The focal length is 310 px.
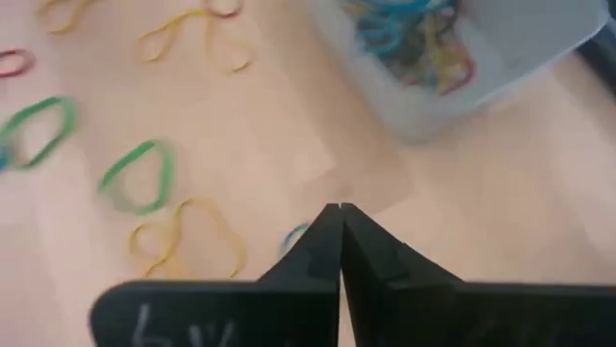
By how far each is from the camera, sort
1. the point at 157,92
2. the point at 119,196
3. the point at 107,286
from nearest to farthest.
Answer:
the point at 107,286
the point at 119,196
the point at 157,92

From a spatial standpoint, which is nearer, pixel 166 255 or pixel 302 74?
pixel 166 255

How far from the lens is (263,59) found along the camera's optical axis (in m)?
0.288

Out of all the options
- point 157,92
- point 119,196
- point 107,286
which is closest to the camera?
point 107,286

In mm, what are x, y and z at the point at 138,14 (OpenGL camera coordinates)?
(-166, 157, -305)

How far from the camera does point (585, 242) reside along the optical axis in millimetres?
236

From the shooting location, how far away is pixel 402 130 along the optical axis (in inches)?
9.74

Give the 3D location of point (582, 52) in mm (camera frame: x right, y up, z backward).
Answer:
(251, 110, -281)

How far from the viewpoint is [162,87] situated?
28.1 cm

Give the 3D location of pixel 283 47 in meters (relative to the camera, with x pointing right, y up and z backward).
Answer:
(-0.021, 0.118, -0.292)

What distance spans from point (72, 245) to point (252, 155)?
15.5 centimetres

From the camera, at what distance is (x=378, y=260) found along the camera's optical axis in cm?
6.8

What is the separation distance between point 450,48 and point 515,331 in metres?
0.306

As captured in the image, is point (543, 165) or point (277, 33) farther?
point (277, 33)

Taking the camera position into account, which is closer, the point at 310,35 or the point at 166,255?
the point at 166,255

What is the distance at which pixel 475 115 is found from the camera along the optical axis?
0.883ft

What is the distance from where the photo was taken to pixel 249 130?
26.7 centimetres

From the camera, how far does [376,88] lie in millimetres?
239

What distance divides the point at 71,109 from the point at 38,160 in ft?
0.168

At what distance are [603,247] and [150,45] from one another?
418mm

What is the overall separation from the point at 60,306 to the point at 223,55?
24.1 cm

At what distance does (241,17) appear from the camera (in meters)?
0.303
